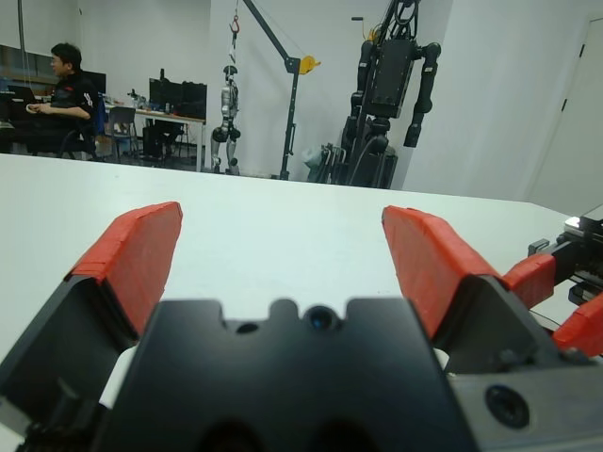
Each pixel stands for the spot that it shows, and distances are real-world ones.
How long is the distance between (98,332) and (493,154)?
2.900 metres

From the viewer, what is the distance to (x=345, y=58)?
2268 mm

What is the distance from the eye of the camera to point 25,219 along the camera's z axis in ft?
1.092

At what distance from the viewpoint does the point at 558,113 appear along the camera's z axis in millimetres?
2181

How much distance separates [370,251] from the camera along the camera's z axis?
0.372 metres

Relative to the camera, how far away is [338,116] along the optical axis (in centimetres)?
241.3

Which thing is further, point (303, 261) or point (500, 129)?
point (500, 129)

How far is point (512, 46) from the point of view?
1.998 metres

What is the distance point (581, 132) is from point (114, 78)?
14.188 ft

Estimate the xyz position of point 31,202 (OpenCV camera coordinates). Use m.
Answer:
(-0.350, -0.048, 0.386)

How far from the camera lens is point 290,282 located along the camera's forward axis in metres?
0.272

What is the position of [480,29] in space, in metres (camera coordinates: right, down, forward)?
(1.385, -1.470, 1.953)

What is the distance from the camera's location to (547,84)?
2097 millimetres

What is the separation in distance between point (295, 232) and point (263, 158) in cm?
221.1

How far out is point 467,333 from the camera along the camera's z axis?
3.00 inches

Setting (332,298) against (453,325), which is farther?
(332,298)

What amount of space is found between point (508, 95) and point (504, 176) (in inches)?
24.80

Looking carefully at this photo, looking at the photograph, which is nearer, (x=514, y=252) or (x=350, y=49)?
(x=514, y=252)

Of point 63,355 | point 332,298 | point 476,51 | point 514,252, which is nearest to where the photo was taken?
point 63,355

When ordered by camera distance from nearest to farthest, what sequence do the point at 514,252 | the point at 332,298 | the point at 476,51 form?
1. the point at 332,298
2. the point at 514,252
3. the point at 476,51

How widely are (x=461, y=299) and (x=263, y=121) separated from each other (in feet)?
8.269

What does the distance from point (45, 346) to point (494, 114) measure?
112.71 inches

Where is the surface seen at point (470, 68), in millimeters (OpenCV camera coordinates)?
(1355, -1237, 2043)
